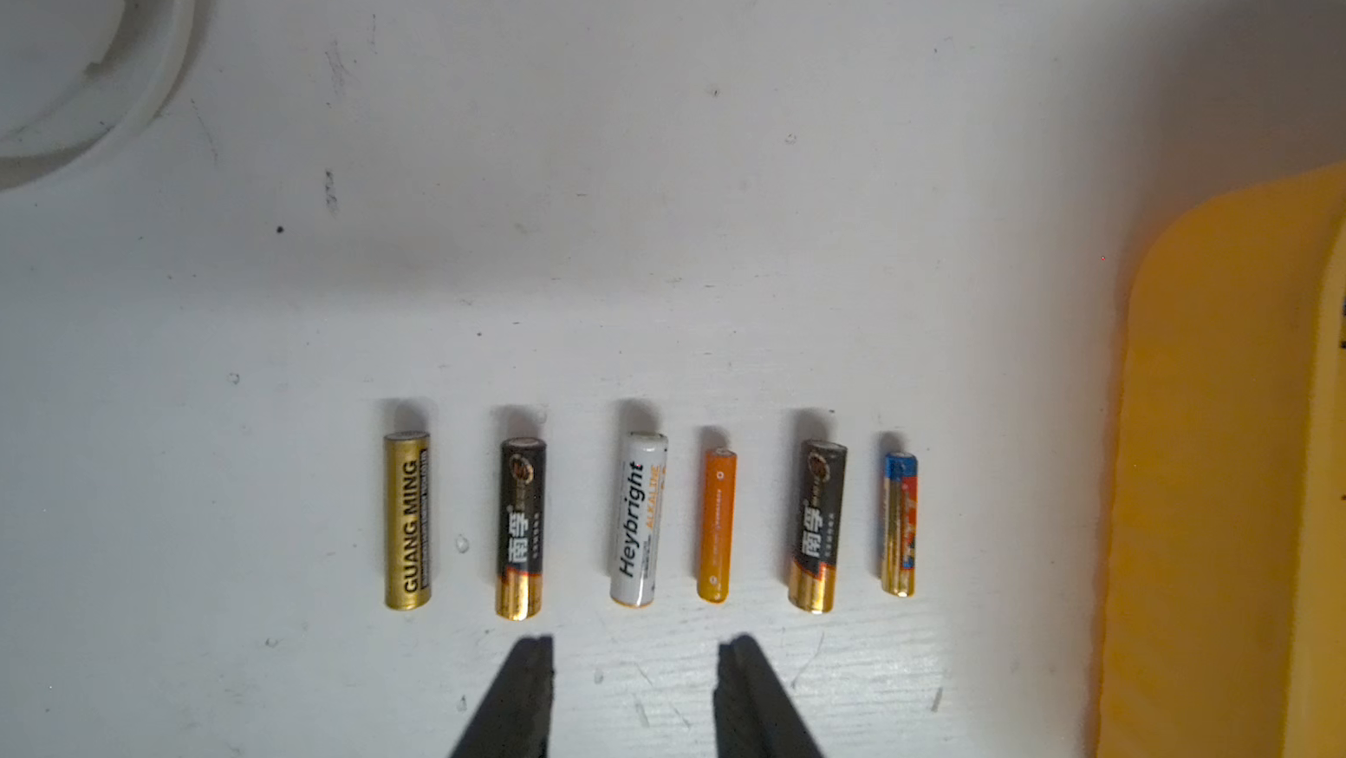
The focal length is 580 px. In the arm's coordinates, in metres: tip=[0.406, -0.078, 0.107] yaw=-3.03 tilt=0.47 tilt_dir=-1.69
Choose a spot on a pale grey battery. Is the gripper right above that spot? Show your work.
Pale grey battery: pixel (644, 446)
Spot straight below the gripper: (608, 494)
Offset right in the picture ≈ 0.011 m
Offset up in the picture ≈ 0.017 m
Picture right, in the arm's axes = (cos(yaw), sin(yaw)) = (cos(-3.03), sin(-3.03)) = (-0.994, -0.111)
Picture up, in the arm's axes = (-sin(yaw), cos(yaw)) = (0.111, -0.994)
Move = offset right × picture right + offset up × picture up = 0.011 × (-0.994, -0.111) + 0.017 × (0.111, -0.994) = (-0.009, -0.018) m
New position = tip + move = (0.406, -0.078) + (-0.009, -0.018) = (0.397, -0.096) m
Distance to move = √((-0.009)² + (-0.018)²) = 0.02012 m
Lined up (within 0.02 m)? 0.02012 ≥ 0.02, so no
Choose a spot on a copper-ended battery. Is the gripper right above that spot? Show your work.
Copper-ended battery: pixel (523, 450)
Spot straight below the gripper: (608, 494)
Offset right in the picture ≈ -0.025 m
Offset up in the picture ≈ 0.016 m
Picture right, in the arm's axes = (cos(yaw), sin(yaw)) = (cos(-3.03), sin(-3.03)) = (-0.994, -0.111)
Picture up, in the arm's axes = (-sin(yaw), cos(yaw)) = (0.111, -0.994)
Move = offset right × picture right + offset up × picture up = -0.025 × (-0.994, -0.111) + 0.016 × (0.111, -0.994) = (0.027, -0.013) m
New position = tip + move = (0.406, -0.078) + (0.027, -0.013) = (0.433, -0.091) m
Distance to move = √(0.027² + (-0.013)²) = 0.030 m
Lined up (within 0.02 m)? 0.030 ≥ 0.02, so no
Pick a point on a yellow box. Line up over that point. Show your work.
Yellow box: pixel (1291, 580)
Spot straight below the gripper: (608, 494)
Offset right in the picture ≈ 0.151 m
Offset up in the picture ≈ -0.005 m
Picture right, in the arm's axes = (cos(yaw), sin(yaw)) = (cos(-3.03), sin(-3.03)) = (-0.994, -0.111)
Picture up, in the arm's axes = (-sin(yaw), cos(yaw)) = (0.111, -0.994)
Move = offset right × picture right + offset up × picture up = 0.151 × (-0.994, -0.111) + (-0.005) × (0.111, -0.994) = (-0.151, -0.012) m
New position = tip + move = (0.406, -0.078) + (-0.151, -0.012) = (0.255, -0.090) m
Distance to move = √((-0.151)² + (-0.012)²) = 0.151 m
Already lined up (within 0.02 m)? 0.151 ≥ 0.02, so no
